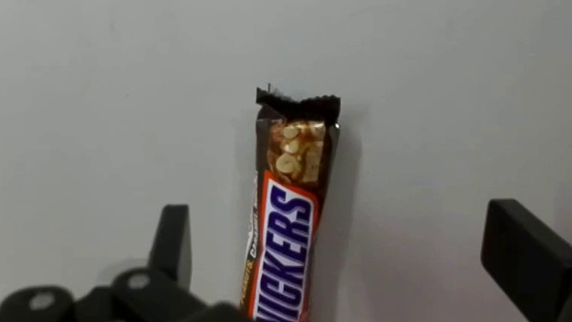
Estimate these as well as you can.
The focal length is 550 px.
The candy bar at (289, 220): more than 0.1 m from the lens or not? Yes.
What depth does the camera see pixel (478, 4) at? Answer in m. 0.228 m.
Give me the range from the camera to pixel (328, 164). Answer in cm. 21.9 cm.
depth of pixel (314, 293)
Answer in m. 0.252 m.
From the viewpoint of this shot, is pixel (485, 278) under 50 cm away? Yes.
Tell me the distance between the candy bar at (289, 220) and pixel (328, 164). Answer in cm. 2.7 cm.
